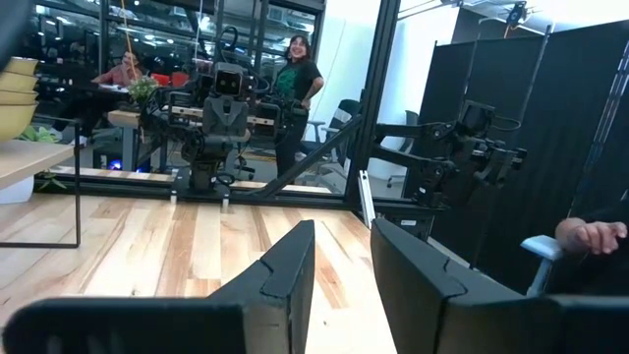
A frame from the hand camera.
From the fingertips, the distance to the bowl at <16, 113> comes to 41 cm.
